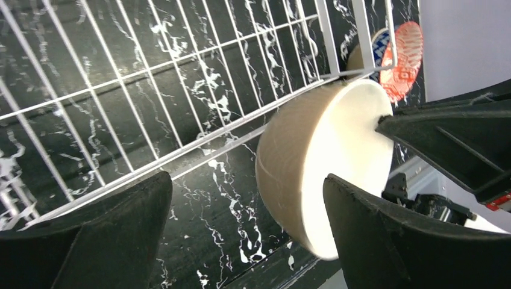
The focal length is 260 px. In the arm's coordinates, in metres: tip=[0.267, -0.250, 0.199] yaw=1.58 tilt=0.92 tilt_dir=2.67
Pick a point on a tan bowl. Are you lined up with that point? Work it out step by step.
Tan bowl: at (314, 146)
Spot straight below the gripper: (175, 152)
Gap right in the picture ~ 0.020 m
Gap up in the picture ~ 0.020 m
Picture right, in the arm's axes = (cos(yaw), sin(yaw)) = (cos(1.58), sin(1.58)) = (-0.009, 1.000)
Picture up, in the arm's axes = (-sin(yaw), cos(yaw)) = (-1.000, -0.009)
Move = gap right * picture right + gap up * picture up = 0.020 * (-0.009, 1.000) + 0.020 * (-1.000, -0.009) = (-0.020, 0.020) m
Target = tip + move = (0.267, -0.250) + (-0.020, 0.020) = (0.247, -0.230) m
Distance to move = sqrt((-0.020)**2 + 0.020**2) = 0.028 m
Lined up (within 0.02 m)? 0.028 >= 0.02, so no
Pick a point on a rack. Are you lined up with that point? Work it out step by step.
Rack: at (21, 210)
Spot straight below the gripper: (175, 152)
Gap right in the picture ~ -0.134 m
Gap up in the picture ~ -0.052 m
Picture right, in the arm's axes = (cos(yaw), sin(yaw)) = (cos(1.58), sin(1.58)) = (-0.009, 1.000)
Picture up, in the arm's axes = (-sin(yaw), cos(yaw)) = (-1.000, -0.009)
Move = gap right * picture right + gap up * picture up = -0.134 * (-0.009, 1.000) + (-0.052) * (-1.000, -0.009) = (0.053, -0.134) m
Target = tip + move = (0.267, -0.250) + (0.053, -0.134) = (0.320, -0.384) m
Distance to move = sqrt(0.053**2 + (-0.134)**2) = 0.144 m
Lined up (within 0.02 m)? 0.144 >= 0.02, so no
